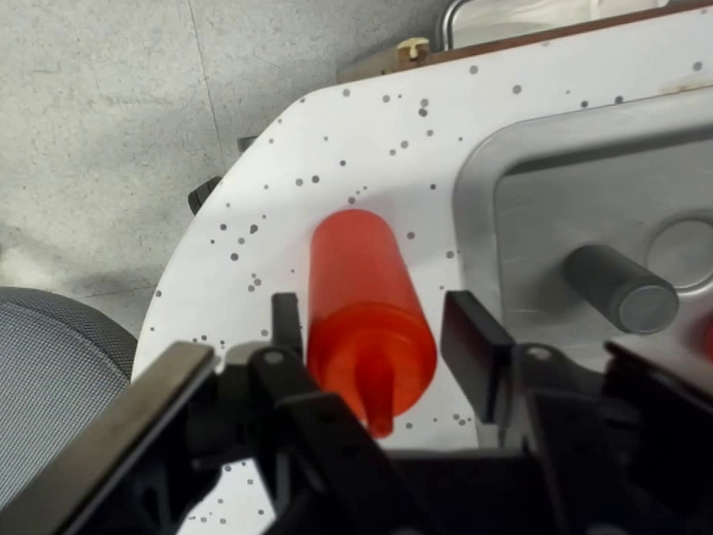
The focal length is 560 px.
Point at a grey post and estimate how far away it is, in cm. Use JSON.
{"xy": [624, 291], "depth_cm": 23.8}
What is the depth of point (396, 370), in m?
0.14
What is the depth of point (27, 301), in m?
0.37
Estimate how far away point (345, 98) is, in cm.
20.5
